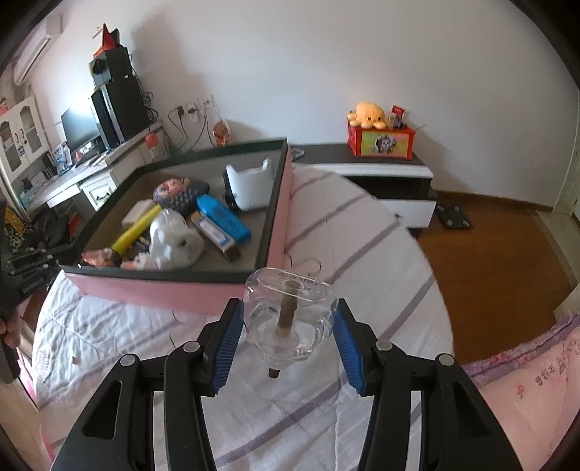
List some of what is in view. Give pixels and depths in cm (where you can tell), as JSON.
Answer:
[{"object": "white striped bedspread", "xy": [326, 399], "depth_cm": 12.0}, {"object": "box", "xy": [163, 292], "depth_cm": 16.1}, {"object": "low cabinet", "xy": [392, 174], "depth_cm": 87.6}, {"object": "clear glass bottle", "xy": [288, 290]}]

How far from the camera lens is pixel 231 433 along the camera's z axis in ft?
0.35

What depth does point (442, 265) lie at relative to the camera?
96.3cm

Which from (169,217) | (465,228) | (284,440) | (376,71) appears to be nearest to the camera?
(284,440)

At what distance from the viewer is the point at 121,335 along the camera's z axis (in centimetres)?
16.7

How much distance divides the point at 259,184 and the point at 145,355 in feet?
0.69

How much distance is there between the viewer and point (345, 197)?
0.26 meters

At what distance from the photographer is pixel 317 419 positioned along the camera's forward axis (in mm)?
111

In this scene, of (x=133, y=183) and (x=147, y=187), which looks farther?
(x=147, y=187)

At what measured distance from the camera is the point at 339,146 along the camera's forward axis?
1102mm

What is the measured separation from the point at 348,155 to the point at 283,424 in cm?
111.5

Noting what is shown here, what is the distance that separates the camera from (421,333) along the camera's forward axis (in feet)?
0.46

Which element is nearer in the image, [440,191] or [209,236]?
[209,236]

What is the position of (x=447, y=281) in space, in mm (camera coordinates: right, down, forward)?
(813, 164, 893)

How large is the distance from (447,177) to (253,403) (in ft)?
5.53

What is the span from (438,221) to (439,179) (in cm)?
32.5

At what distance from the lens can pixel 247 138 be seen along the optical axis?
1.17 meters

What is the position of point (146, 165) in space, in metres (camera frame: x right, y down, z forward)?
(-0.244, -0.147, 0.320)
